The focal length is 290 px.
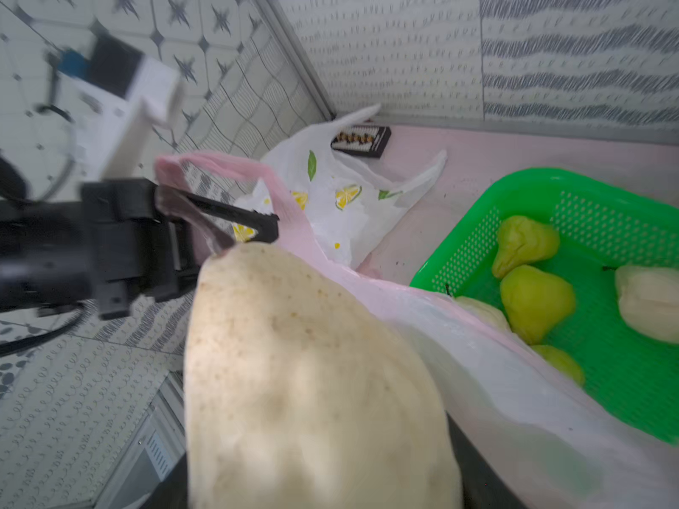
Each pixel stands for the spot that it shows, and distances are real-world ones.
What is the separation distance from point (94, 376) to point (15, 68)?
477 mm

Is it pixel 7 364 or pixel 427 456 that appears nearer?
pixel 427 456

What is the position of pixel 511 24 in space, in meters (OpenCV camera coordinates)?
(0.239, -0.299, 0.404)

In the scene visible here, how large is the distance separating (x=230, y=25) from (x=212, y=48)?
5.9cm

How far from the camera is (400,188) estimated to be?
0.53 m

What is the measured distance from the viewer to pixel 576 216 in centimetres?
37.2

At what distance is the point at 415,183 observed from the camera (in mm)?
520

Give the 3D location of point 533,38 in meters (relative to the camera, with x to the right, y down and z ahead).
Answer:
(0.269, -0.280, 0.405)

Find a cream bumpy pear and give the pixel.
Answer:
(309, 375)

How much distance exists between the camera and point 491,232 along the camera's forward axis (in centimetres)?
41.6

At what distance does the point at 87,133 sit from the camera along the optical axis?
153mm

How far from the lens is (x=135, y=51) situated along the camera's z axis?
0.16 metres

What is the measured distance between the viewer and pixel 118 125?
15.5 centimetres

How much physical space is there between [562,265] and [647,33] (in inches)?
10.54

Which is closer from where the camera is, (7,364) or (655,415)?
(655,415)

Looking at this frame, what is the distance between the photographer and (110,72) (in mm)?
151

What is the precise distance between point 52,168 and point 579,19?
2.404 ft

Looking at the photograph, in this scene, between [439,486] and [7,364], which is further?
[7,364]
